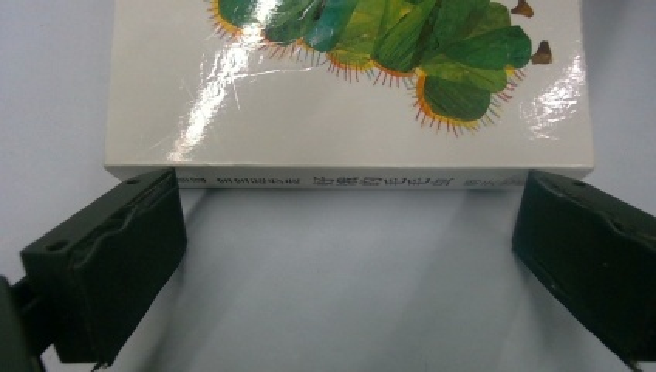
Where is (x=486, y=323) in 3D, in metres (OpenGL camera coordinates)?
(0.042, -0.036, -0.088)

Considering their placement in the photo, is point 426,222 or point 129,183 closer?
point 129,183

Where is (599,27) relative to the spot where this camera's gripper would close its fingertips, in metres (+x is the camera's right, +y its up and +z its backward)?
(0.095, 0.063, -0.017)

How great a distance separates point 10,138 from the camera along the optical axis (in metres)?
0.107

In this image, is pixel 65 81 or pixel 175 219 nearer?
pixel 175 219

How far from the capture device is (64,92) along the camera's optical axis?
11.4 centimetres

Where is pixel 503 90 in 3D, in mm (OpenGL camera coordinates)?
(44, 24, -83)

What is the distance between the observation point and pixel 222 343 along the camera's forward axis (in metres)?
0.085

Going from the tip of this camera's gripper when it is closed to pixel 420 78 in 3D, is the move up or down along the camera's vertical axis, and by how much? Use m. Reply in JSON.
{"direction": "up", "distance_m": 0.029}

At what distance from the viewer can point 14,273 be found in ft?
0.299

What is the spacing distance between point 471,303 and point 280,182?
61 mm

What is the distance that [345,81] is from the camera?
83 mm

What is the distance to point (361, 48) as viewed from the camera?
0.085m

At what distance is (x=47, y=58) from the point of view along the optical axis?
0.120m

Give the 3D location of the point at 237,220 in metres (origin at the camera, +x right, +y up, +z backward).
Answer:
(-0.026, -0.010, -0.097)

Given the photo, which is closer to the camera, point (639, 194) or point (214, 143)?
point (214, 143)

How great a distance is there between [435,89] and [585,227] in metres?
0.044

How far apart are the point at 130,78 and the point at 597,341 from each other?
13.7 cm

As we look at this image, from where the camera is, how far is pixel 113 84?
0.084m

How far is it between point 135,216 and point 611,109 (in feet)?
0.481

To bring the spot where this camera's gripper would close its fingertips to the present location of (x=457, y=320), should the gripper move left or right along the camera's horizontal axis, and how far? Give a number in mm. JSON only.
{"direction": "right", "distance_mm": 24}

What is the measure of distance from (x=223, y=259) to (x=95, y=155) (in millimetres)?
55

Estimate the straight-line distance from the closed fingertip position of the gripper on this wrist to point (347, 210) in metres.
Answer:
0.014

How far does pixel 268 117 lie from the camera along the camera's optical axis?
8.1 cm
